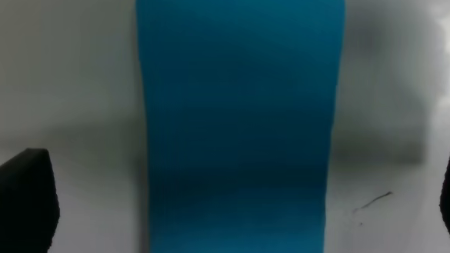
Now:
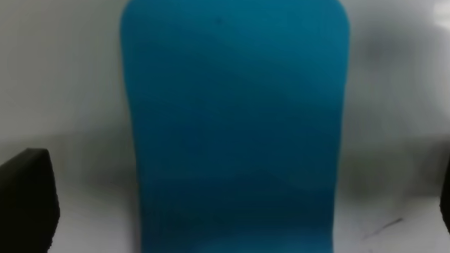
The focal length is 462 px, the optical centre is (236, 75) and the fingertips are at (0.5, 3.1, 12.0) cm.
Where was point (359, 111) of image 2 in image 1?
[349, 97]
